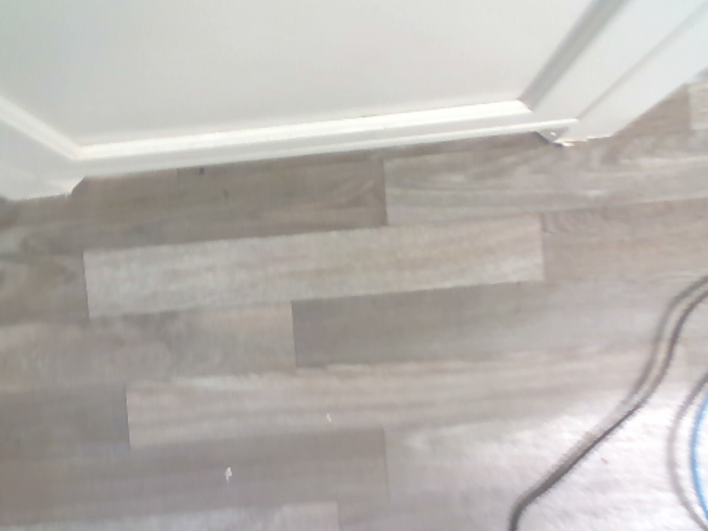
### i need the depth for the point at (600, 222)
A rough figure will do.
Approx. 0.87 m

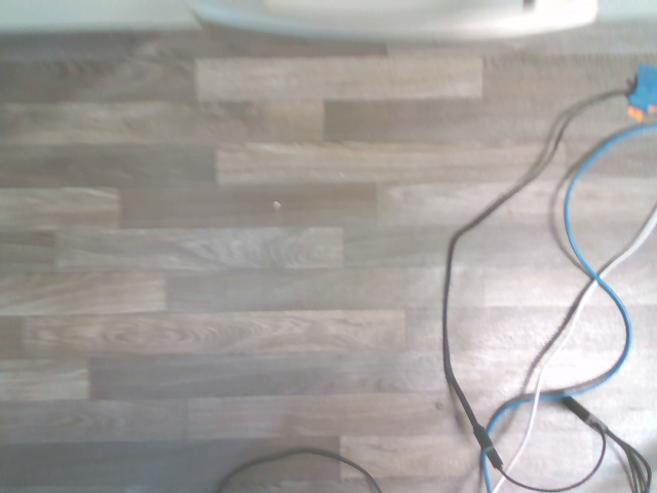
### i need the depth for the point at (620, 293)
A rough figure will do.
Approx. 0.97 m

